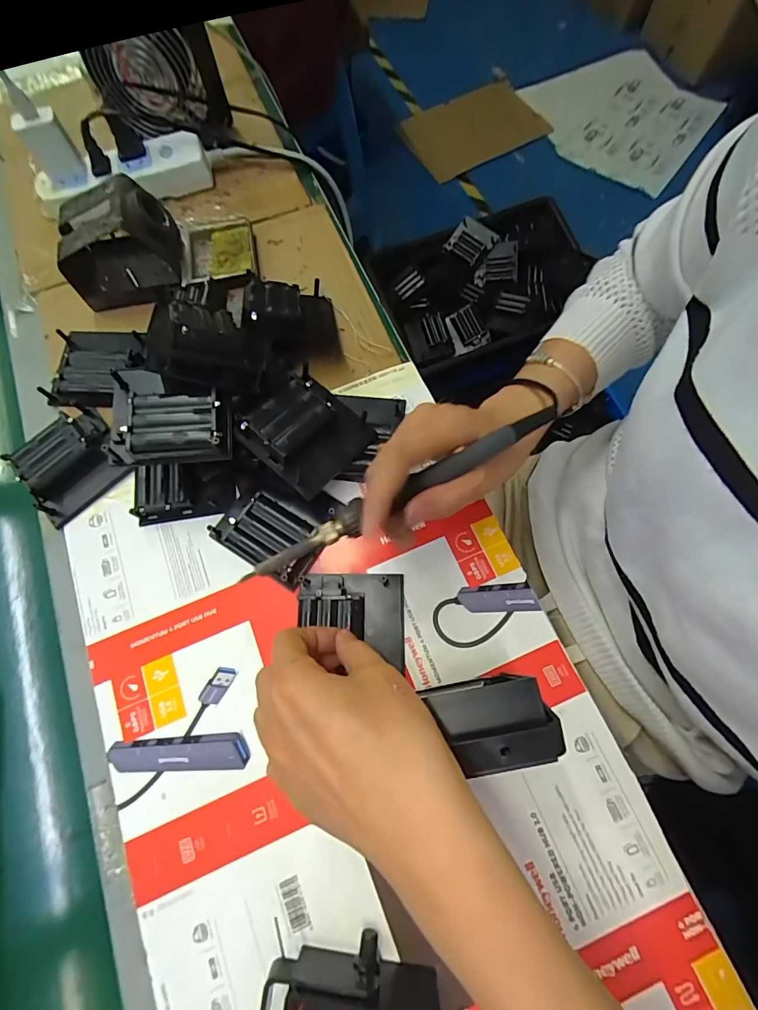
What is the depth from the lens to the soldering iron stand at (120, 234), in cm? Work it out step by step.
Edge pixels: (120, 173), (120, 309)
Actual size across the view ≈ 12.1 cm
Size in pixels = 309 - 173 = 136 px
Focal length ≈ 430 px
Depth = focal length * actual size / size in pixels = 430 * 12.1 / 136 = 38.3 cm
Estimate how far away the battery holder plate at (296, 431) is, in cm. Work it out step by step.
Edge pixels: (263, 401), (342, 473)
Actual size across the view ≈ 8.0 cm
Size in pixels = sqrt((342 - 263)^2 + (473 - 401)^2) = 107 px
Depth = focal length * actual size / size in pixels = 430 * 8.0 / 107 = 32.1 cm
